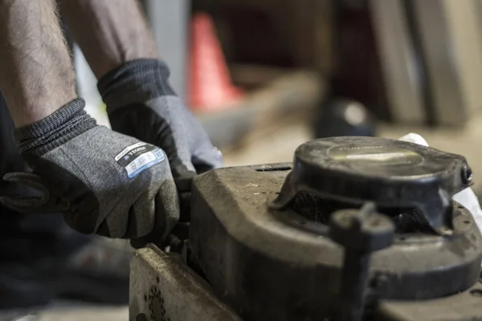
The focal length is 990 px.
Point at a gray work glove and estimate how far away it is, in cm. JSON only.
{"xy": [157, 115], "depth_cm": 122.4}
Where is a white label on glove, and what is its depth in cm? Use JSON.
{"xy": [139, 158], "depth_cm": 108.4}
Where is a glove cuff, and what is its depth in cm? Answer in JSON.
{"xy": [55, 129], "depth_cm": 109.1}
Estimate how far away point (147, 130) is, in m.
1.230
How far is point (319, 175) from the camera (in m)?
0.920
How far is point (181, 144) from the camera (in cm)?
121.1
